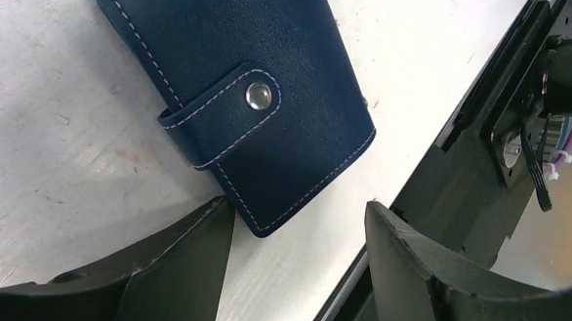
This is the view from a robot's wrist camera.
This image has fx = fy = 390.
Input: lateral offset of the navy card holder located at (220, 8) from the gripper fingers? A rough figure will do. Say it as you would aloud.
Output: Left: twenty-four millimetres
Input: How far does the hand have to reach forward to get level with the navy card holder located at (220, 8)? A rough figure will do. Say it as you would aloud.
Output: Thirty-two millimetres
